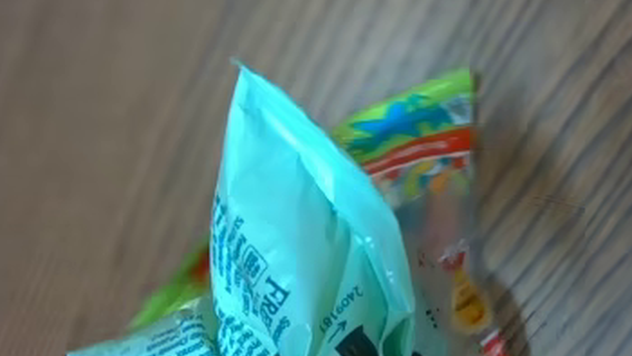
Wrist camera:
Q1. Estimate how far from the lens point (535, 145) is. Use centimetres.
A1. 20.8 cm

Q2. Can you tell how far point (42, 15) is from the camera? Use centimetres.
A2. 27.6 cm

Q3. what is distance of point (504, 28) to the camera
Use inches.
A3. 8.2 in

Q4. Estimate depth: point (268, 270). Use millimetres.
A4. 93 mm

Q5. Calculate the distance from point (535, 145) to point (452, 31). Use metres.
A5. 0.052 m

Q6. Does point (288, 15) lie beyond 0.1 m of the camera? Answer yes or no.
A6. yes

